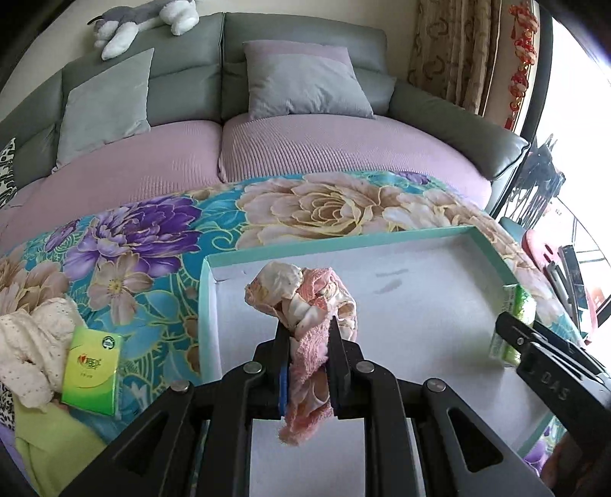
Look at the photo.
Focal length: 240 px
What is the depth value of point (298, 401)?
I'd say 9.1cm.
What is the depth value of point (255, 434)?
I'd say 11.5cm.
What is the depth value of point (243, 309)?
I'd say 17.2cm.
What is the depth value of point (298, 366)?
I'd say 9.1cm.
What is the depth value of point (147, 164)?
I'd say 35.5cm.
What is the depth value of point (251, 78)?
I'd say 55.4cm.
